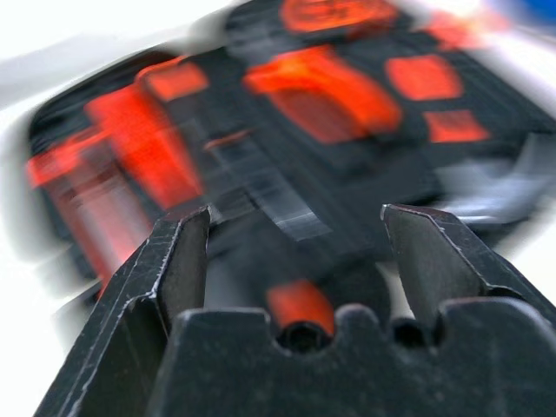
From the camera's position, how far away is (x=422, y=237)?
85 millimetres

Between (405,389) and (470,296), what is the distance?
0.090 feet

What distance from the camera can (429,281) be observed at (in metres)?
0.082

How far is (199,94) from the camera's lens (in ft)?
0.653

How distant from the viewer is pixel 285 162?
178mm

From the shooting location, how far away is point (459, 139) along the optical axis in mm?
174

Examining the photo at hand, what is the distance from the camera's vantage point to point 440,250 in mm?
76

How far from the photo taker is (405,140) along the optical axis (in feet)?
0.580

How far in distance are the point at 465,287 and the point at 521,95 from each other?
0.170 m

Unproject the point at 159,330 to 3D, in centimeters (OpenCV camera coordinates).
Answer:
(-2.2, 2.3, 6.5)

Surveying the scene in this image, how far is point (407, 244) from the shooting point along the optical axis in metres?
0.094

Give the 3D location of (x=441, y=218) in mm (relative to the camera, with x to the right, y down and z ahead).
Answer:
(39, 3, 81)

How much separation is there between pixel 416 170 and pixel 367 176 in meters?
0.024

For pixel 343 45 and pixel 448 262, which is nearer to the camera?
pixel 448 262

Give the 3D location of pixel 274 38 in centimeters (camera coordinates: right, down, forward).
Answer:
(-0.1, -10.3, 21.1)

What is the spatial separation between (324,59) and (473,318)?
18.2cm

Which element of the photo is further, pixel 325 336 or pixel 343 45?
pixel 343 45

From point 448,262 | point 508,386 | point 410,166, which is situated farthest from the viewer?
point 410,166

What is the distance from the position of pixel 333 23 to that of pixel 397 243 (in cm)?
16.7

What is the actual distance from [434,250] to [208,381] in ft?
0.184

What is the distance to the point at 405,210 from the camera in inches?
3.76

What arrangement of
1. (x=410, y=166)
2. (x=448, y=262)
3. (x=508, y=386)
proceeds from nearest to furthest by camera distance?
(x=508, y=386) < (x=448, y=262) < (x=410, y=166)

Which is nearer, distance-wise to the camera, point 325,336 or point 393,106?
point 325,336
